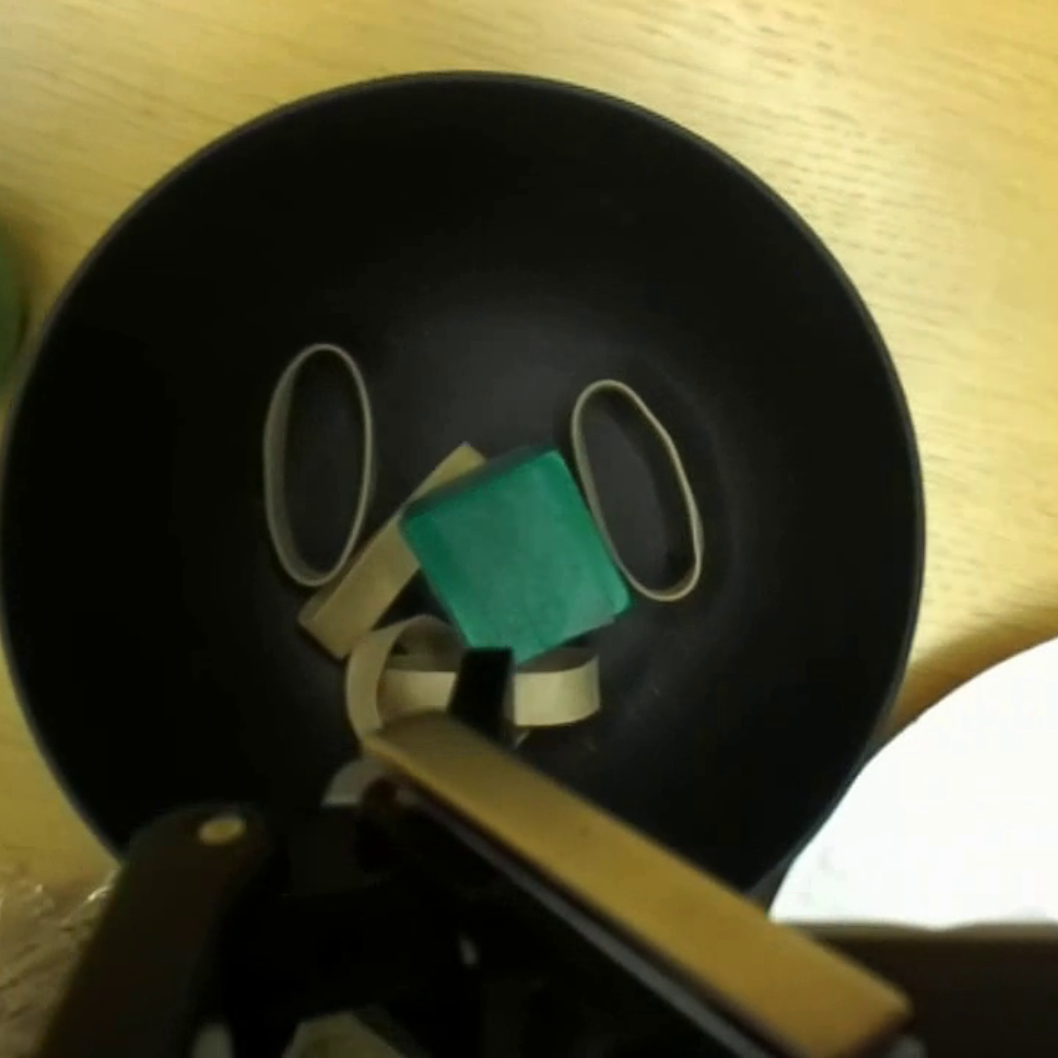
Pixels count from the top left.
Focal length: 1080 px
(1) Set the gripper width for the green block at (x=504, y=541): how wide is it?
Solution: 37 millimetres
(2) Give me the direct distance from the green block at (x=504, y=541) to the black bowl at (x=478, y=225).
Solution: 69 millimetres
